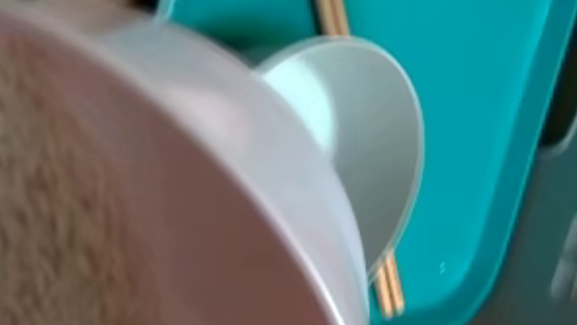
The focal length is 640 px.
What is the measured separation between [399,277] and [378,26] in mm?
161

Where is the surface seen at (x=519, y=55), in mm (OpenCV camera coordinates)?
(150, -69, 395)

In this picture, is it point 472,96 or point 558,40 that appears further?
point 558,40

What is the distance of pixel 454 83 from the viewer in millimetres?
357

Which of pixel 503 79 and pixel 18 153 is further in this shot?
pixel 503 79

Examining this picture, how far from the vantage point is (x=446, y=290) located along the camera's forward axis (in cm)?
42.9

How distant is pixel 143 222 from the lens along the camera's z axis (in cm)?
13.5

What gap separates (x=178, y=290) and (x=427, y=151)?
0.811 ft

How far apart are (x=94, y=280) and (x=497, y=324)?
0.383 meters

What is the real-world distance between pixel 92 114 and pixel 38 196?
0.073 ft

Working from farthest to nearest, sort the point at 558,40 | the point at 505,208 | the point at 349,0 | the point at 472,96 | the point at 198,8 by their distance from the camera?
the point at 505,208, the point at 558,40, the point at 472,96, the point at 349,0, the point at 198,8

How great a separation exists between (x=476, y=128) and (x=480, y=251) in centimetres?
10.3

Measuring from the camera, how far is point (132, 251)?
138 mm

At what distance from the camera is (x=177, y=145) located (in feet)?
0.407

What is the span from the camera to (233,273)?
13.2cm

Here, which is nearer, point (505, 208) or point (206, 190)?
point (206, 190)

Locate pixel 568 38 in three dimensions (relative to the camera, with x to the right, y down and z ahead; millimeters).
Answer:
(189, -84, 408)

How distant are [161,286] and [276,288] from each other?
0.026 meters

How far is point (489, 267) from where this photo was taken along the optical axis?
1.453ft

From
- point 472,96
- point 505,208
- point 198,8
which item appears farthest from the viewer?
point 505,208

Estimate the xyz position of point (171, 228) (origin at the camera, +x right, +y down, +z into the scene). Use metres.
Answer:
(-0.023, 0.013, 0.134)

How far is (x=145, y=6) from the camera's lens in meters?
0.226

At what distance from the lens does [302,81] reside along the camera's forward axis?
0.260m
